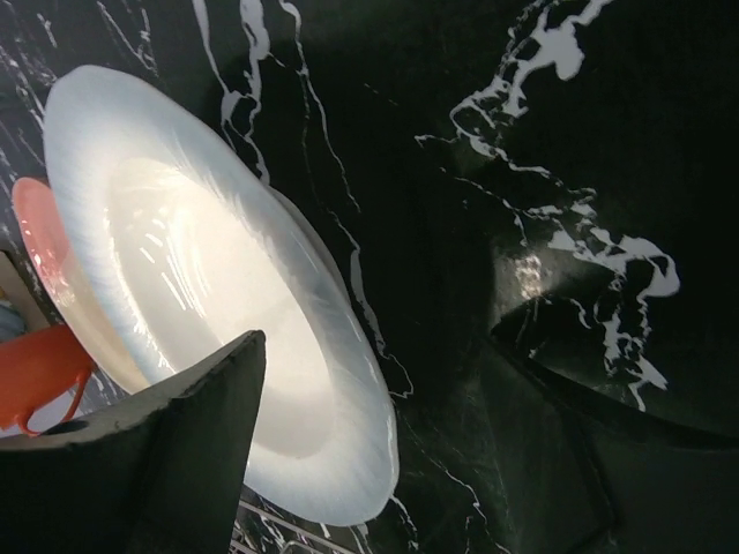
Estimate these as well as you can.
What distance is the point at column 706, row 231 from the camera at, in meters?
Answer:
About 0.098 m from the camera.
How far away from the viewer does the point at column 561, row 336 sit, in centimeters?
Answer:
Looks like 13.2 cm.
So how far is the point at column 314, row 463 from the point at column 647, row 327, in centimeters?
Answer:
My estimate is 14.5 cm.
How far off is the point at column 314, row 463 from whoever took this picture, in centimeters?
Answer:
About 19.9 cm from the camera.
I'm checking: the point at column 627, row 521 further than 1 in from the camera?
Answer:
Yes.
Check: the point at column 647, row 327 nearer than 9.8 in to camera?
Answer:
Yes.
